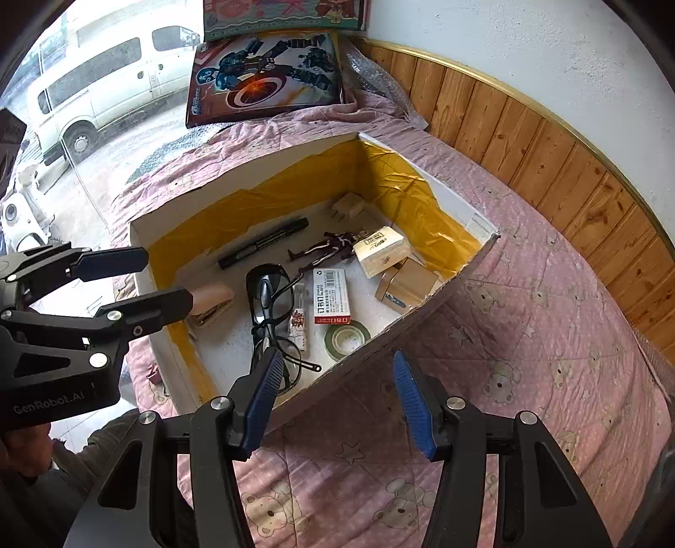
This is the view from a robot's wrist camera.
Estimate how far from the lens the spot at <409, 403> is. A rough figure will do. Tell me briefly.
The depth is 9 centimeters.
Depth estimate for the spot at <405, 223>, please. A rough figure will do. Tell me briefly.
Approximately 33 centimeters.
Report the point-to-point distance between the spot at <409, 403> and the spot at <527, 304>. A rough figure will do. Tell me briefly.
Estimated: 35 centimeters.
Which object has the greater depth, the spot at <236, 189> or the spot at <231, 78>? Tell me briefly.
The spot at <231, 78> is farther.
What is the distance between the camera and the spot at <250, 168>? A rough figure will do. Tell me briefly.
Its depth is about 25 centimeters.
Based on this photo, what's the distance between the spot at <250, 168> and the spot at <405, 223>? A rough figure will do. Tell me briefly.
~21 centimeters
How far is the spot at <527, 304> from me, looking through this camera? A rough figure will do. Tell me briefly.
Approximately 32 centimeters.
